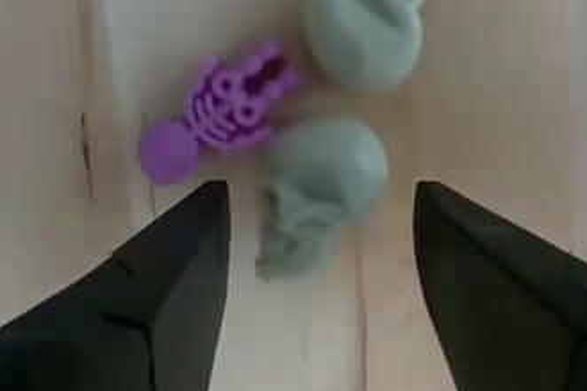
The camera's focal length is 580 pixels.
Taken left-right from the claw, the purple skeleton at pixel x=223, y=106 is located 2.1 centimeters to the left.
Pointing the TCP at the purple skeleton at pixel x=223, y=106 means moving it in the image up.
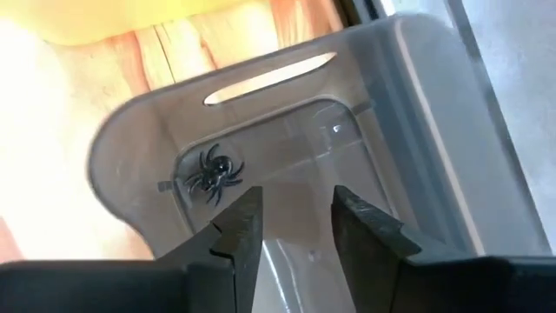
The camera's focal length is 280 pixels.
Taken left-right from the claw, the black spider at pixel x=210, y=175 is located 4.9 centimeters to the left.
